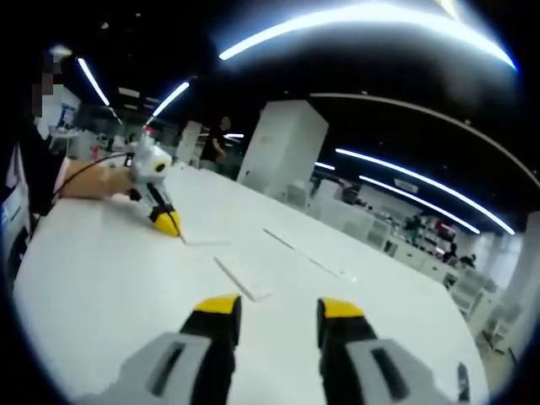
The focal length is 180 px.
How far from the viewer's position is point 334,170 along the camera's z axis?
15.323ft

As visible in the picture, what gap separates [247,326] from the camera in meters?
0.16

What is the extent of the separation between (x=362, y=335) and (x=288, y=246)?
389mm

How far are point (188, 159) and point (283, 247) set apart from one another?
18.195ft

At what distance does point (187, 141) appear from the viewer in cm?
470.2

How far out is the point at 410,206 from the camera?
11.866 ft

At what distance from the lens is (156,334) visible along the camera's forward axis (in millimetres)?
103

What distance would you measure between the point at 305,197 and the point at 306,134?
143.7 centimetres

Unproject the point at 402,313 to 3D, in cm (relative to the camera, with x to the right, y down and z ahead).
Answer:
(26.6, 21.1, 26.0)

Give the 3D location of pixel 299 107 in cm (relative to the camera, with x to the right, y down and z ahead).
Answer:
(43.1, -199.9, 290.2)

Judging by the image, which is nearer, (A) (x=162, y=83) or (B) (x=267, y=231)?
(B) (x=267, y=231)

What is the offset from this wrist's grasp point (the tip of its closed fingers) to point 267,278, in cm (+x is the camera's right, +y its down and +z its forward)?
(-2.5, 4.9, 14.7)

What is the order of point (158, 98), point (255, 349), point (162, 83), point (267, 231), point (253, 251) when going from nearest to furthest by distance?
point (255, 349)
point (253, 251)
point (267, 231)
point (162, 83)
point (158, 98)

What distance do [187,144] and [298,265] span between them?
5.68m

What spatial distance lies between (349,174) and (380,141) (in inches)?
53.16

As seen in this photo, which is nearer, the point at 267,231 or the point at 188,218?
the point at 188,218

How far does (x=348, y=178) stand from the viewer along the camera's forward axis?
4472mm

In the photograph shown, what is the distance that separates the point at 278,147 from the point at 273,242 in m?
2.93

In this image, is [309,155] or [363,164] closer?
[309,155]

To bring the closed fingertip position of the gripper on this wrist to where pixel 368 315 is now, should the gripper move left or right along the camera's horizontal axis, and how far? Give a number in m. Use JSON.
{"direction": "right", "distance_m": 0.146}

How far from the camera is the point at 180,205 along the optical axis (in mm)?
452

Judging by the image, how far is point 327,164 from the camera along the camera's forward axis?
15.599 feet

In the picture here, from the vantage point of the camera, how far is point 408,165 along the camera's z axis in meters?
3.40

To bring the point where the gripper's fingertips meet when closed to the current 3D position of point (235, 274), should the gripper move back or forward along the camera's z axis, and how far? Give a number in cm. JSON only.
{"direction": "forward", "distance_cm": 12.4}

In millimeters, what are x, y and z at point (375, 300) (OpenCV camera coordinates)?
(207, 182, 295)

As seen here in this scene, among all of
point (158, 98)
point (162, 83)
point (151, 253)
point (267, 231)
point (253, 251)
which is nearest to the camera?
point (151, 253)

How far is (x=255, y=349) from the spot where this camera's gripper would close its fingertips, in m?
0.08
